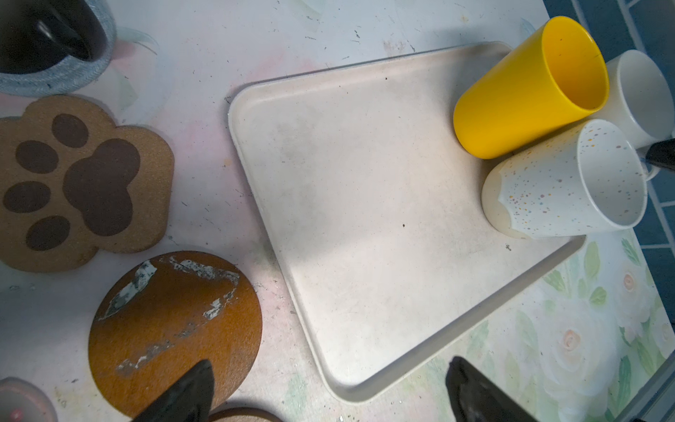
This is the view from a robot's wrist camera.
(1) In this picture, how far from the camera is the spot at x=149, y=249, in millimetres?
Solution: ~175mm.
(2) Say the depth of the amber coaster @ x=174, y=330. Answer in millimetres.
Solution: ~159mm.
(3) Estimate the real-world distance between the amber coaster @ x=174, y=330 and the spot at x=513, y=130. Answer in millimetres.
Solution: ~331mm.
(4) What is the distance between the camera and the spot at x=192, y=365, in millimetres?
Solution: ~159mm.
